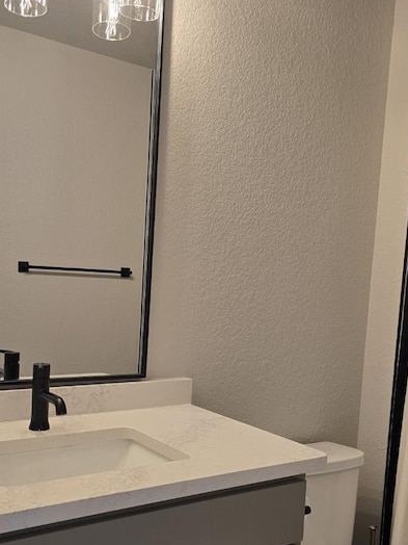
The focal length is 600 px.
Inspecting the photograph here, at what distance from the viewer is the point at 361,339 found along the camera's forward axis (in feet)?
7.58

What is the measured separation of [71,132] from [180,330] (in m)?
0.64

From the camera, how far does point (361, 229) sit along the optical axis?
2.29 m

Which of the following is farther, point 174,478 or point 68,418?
point 68,418

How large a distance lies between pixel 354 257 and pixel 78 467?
1.33 m

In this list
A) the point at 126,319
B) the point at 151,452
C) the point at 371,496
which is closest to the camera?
the point at 151,452

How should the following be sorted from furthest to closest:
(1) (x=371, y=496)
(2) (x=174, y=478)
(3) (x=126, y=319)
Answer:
(1) (x=371, y=496) → (3) (x=126, y=319) → (2) (x=174, y=478)

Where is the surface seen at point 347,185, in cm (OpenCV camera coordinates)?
(51, -31, 223)

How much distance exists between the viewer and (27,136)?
5.04ft

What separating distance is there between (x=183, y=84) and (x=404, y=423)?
51.3 inches

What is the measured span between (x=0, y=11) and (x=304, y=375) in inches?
56.8

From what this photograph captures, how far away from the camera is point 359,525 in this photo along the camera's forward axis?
7.33 feet

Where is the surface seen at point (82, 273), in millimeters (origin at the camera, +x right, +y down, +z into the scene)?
(-328, 3, 1622)

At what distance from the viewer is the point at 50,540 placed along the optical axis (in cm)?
96

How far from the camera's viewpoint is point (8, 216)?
4.94 ft

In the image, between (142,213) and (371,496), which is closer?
(142,213)

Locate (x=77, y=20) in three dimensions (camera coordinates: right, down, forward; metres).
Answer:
(-0.33, -0.65, 1.62)

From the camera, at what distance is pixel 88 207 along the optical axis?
1639 millimetres

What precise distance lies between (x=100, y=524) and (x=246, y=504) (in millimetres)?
337

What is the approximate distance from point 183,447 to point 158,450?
8cm

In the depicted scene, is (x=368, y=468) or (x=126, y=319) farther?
(x=368, y=468)

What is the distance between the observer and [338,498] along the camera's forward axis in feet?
6.15

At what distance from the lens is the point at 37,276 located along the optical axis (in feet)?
5.08
